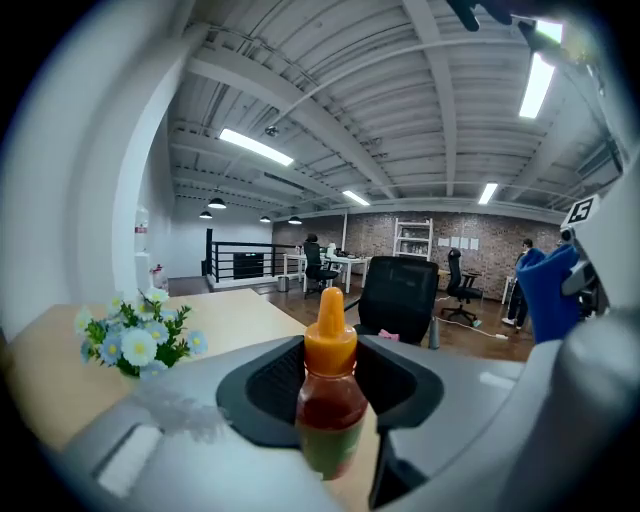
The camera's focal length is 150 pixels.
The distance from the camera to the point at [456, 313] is 2.05 m.
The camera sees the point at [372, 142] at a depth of 2.27 m.
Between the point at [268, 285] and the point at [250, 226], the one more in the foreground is the point at [268, 285].
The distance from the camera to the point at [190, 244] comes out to 4.44 m.
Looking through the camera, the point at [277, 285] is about 3.47 m away.
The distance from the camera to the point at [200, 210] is 4.55 m.
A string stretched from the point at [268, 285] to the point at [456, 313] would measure 3.88 m.
